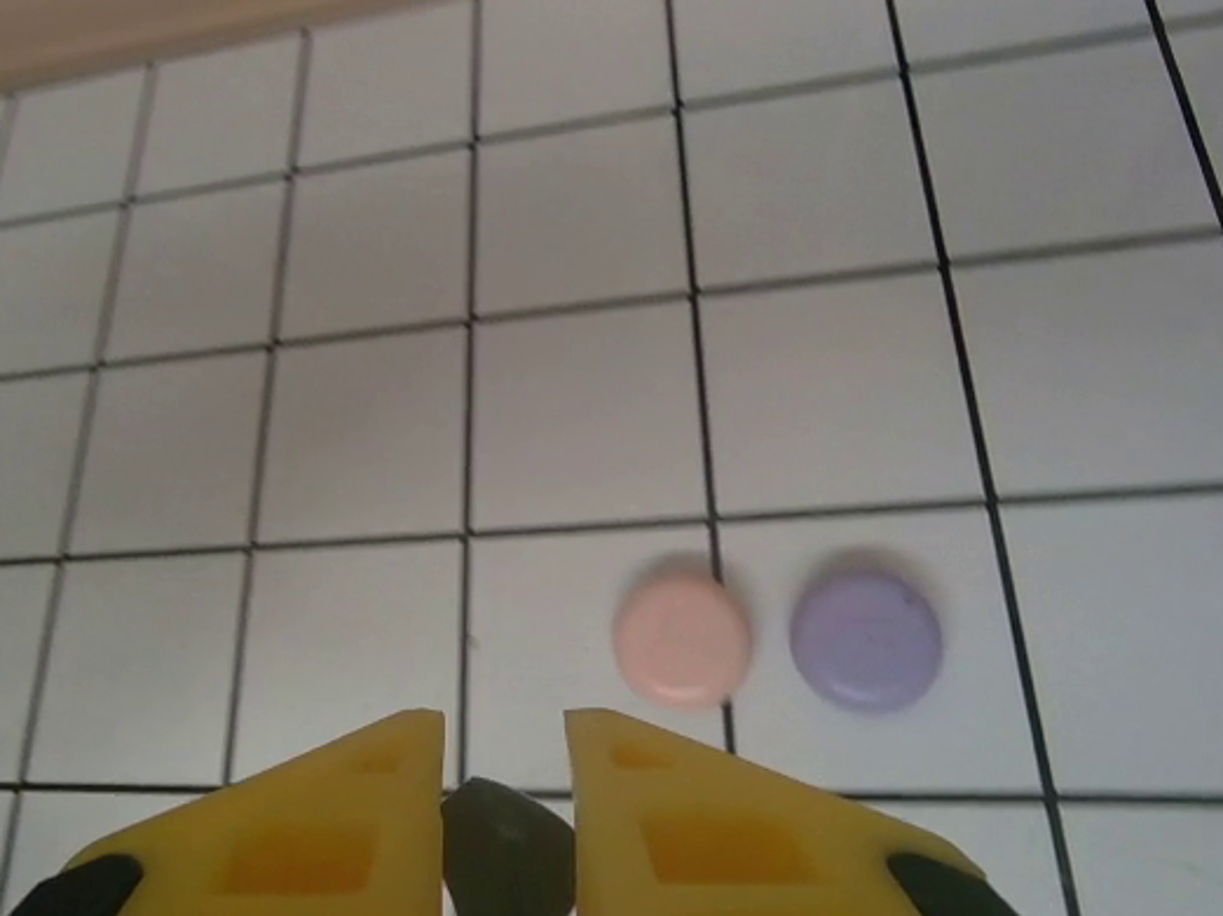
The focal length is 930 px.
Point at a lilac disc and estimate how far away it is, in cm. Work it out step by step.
Position in the image: (868, 638)
Endpoints: (790, 640), (940, 640)
Size in pixels = 940 - 790 = 150 px
Real size: about 4.8 cm
Distance from the camera = focal length * real size / size in pixels = 930 * 4.8 / 150 = 29.8 cm
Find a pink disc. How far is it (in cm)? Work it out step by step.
Position in the image: (680, 626)
Endpoints: (682, 572), (682, 706)
Size in pixels = 706 - 572 = 134 px
Real size: about 4.7 cm
Distance from the camera = focal length * real size / size in pixels = 930 * 4.7 / 134 = 32.6 cm
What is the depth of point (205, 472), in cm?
43.1
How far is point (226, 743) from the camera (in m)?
0.38
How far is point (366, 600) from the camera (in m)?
0.39
